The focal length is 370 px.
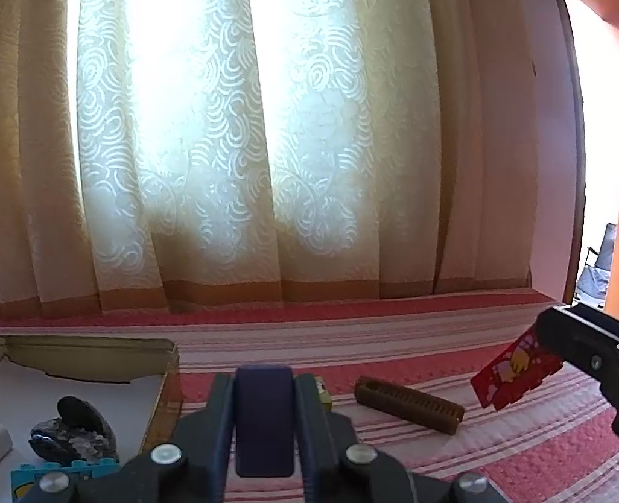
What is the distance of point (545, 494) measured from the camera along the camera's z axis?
0.565 feet

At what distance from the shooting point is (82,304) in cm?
42.9

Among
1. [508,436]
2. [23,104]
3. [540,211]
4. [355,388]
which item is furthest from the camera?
[540,211]

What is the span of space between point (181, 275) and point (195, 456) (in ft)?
1.427

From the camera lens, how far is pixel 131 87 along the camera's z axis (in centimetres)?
40.4

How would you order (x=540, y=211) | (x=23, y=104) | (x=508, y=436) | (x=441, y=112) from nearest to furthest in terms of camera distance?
(x=508, y=436) < (x=23, y=104) < (x=441, y=112) < (x=540, y=211)

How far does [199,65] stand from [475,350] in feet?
1.574

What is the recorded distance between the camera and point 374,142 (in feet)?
1.627

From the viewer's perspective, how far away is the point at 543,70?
622 mm

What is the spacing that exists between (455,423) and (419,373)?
0.322 ft

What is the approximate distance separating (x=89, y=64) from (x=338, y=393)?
45.6 cm

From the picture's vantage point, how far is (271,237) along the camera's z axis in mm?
484

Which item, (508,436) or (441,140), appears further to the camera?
(441,140)

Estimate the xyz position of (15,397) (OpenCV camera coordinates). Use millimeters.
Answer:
(-250, 121, 224)

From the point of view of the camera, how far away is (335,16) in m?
0.423

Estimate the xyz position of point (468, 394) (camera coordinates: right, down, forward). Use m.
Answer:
(0.153, 0.128, 0.306)

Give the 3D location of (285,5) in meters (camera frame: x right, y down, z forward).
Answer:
(-0.021, -0.341, 0.427)

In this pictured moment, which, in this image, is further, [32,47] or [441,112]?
[441,112]

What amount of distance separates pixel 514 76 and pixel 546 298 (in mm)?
407

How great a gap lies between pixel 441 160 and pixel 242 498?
20.14 inches

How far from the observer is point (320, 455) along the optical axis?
2.96 inches

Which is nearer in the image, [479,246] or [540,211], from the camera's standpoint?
[479,246]

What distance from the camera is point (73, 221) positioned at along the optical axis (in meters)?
0.399
